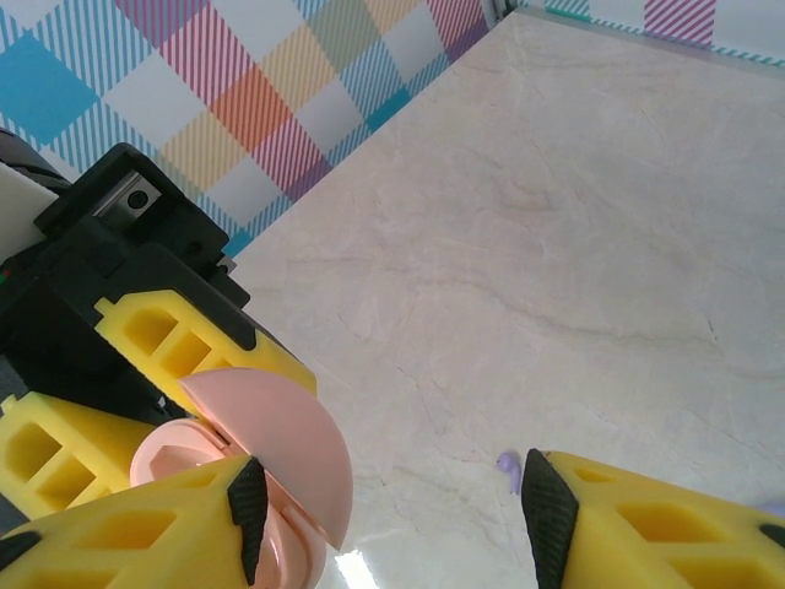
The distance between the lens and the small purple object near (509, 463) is 15.8 inches.
